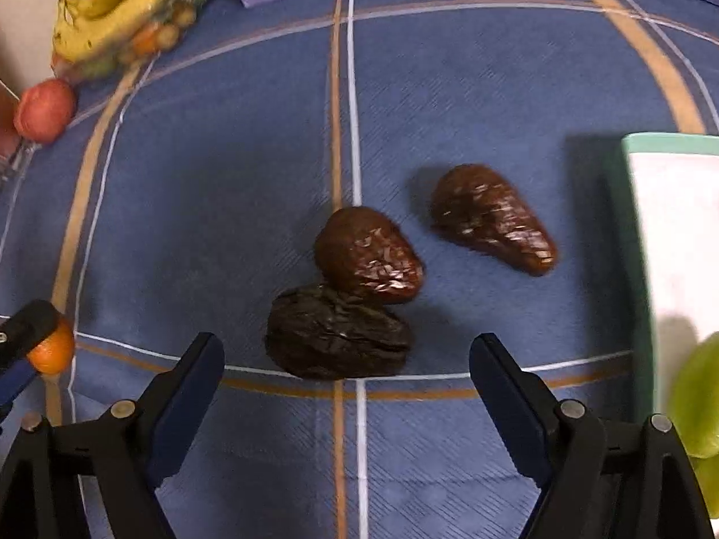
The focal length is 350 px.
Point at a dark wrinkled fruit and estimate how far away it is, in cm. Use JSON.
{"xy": [362, 253], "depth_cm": 12.9}
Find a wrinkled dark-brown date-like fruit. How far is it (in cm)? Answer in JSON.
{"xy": [477, 209], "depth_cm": 12.3}
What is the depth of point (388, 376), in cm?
13.6
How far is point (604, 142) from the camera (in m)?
0.137
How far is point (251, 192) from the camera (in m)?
0.182
